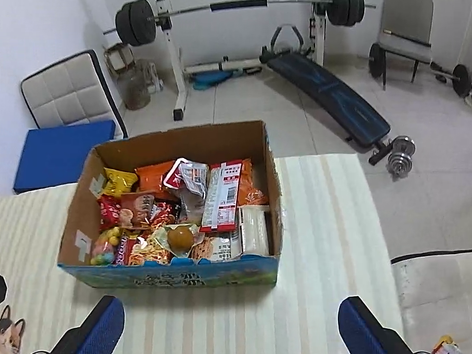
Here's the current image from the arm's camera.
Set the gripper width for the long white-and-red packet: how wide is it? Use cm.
5.3 cm

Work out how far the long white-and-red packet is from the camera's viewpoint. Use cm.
45.9 cm

